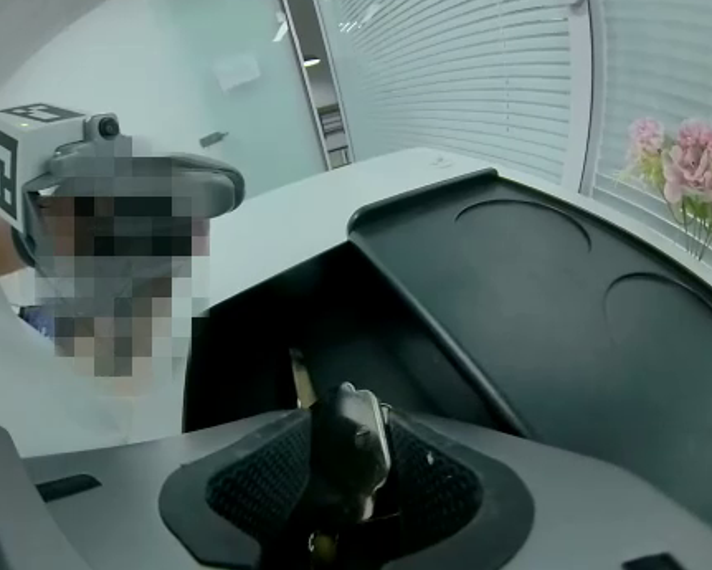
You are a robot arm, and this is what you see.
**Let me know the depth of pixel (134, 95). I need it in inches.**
about 44.1 inches

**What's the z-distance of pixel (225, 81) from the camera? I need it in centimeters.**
about 138.2 centimeters

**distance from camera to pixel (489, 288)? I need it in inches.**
about 4.4 inches

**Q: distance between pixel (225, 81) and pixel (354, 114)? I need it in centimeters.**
about 123.7 centimeters

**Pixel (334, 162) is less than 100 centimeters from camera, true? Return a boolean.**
false

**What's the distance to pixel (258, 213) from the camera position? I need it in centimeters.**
about 47.2 centimeters

